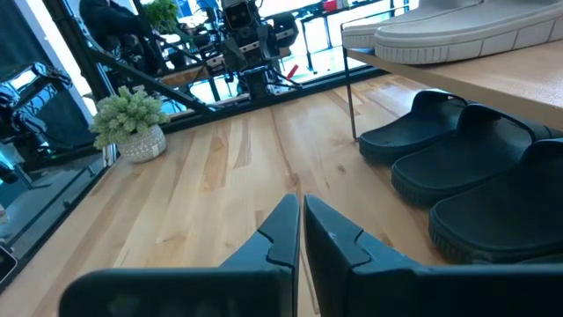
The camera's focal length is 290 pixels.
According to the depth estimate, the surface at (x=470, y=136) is 34.3 centimeters from the camera.
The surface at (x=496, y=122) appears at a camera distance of 34.6 centimeters.
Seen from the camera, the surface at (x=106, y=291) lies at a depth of 3.4 centimeters.
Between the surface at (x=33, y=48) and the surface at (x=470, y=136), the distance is 328.6 centimeters.
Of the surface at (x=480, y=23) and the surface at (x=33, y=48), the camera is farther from the surface at (x=33, y=48).
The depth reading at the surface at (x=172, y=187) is 47.7 centimeters.
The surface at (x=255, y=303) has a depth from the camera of 3.5 centimeters.
